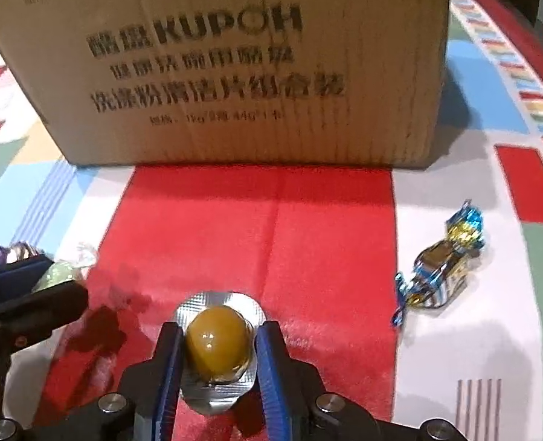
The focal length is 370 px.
Are the camera and the spot at pixel (466, 231) separated by more than 200 mm? Return JSON.
Answer:
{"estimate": false}
Say whether the spot at pixel (239, 385) sits closer to the lens than the spot at pixel (149, 148) does. Return JSON.
Answer:
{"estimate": true}
How far does the spot at pixel (71, 402) lie from the point of view of this shot (millimetres)? Roughly is fine. Return JSON.
Answer:
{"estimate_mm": 139}
Tell me how much more distant the spot at pixel (171, 186) is than the spot at pixel (145, 275). Give it in millimetres. Roughly is fine. Return JSON.
Answer:
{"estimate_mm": 36}
Give me the range from the camera to the spot at pixel (48, 232). Give it in millimetres. Roughly is fine. Return JSON.
Answer:
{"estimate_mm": 207}
I need the actual distance from the spot at pixel (171, 186) to the spot at pixel (239, 385), not the on-screen one. Give it in millimetres. Roughly is fine. Return JSON.
Answer:
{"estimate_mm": 132}
